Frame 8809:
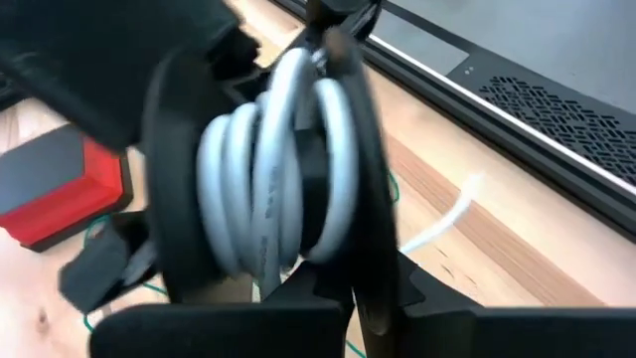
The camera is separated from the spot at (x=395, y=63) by 348 millimeters.
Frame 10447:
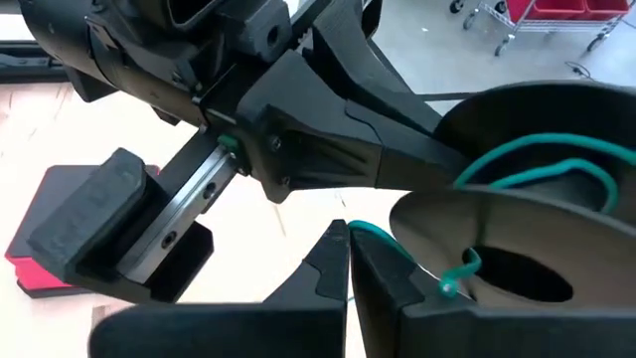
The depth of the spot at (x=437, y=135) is 103 millimeters.
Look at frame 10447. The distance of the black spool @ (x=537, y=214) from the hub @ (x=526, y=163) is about 23 millimeters.
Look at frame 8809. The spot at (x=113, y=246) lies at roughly 119 millimeters from the camera.
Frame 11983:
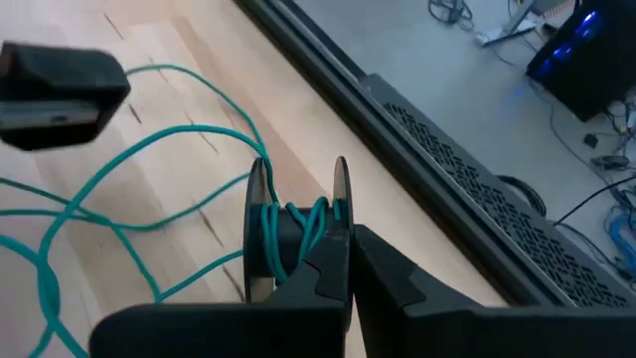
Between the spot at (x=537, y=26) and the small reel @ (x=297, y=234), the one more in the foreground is the small reel @ (x=297, y=234).
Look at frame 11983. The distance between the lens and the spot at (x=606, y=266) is 1227 millimeters.
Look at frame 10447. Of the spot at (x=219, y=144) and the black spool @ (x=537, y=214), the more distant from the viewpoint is the spot at (x=219, y=144).
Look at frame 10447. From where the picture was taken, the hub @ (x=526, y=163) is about 86 millimeters away.
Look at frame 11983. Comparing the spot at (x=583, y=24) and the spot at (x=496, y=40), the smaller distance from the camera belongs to the spot at (x=583, y=24).
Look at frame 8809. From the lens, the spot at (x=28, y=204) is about 292 millimeters away.
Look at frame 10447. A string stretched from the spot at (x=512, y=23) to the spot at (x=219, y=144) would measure 3010 millimeters.
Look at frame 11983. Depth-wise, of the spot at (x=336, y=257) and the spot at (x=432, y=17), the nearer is the spot at (x=336, y=257).
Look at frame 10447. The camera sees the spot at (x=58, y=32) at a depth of 136 millimeters.
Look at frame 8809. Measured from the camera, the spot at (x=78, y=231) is 327 millimeters away.
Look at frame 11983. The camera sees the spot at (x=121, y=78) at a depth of 126 millimeters.
